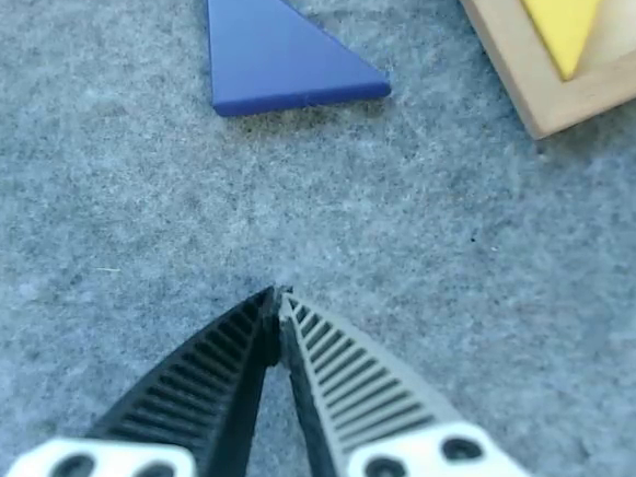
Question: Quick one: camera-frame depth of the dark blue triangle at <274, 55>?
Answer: 127 millimetres

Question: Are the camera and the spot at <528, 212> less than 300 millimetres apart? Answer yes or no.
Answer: yes

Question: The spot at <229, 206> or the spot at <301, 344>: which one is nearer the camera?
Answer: the spot at <301, 344>

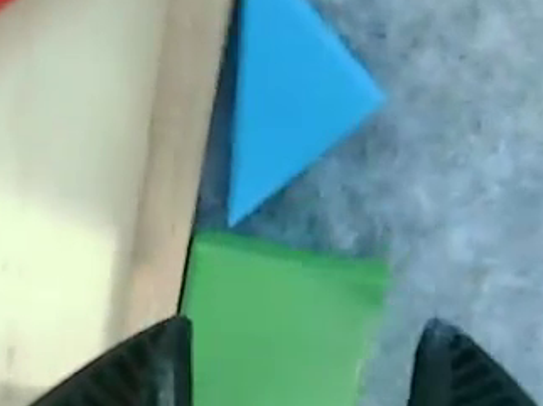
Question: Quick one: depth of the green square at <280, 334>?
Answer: 145 millimetres

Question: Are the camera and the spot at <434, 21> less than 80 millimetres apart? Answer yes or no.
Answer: no

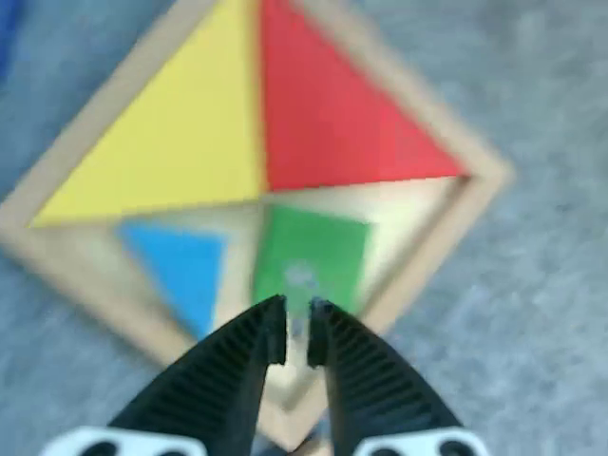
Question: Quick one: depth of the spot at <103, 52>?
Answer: 137 millimetres

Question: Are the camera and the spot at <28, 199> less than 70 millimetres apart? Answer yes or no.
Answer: no

